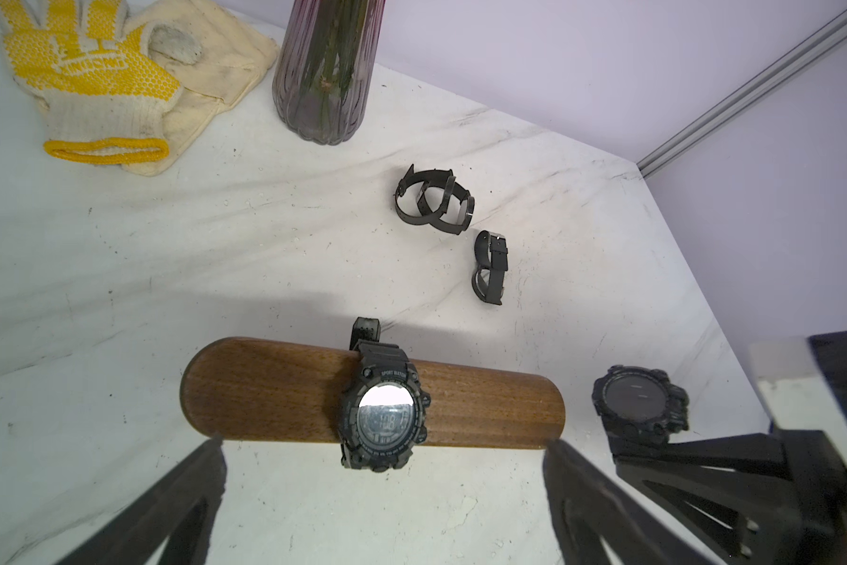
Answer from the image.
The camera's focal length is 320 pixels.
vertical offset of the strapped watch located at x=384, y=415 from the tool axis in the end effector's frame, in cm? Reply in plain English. The gripper should go 5 cm down.
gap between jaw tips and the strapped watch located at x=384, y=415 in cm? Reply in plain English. Around 8 cm, I'd say.
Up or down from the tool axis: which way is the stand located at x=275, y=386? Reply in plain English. Shift down.
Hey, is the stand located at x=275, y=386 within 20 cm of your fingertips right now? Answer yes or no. Yes.
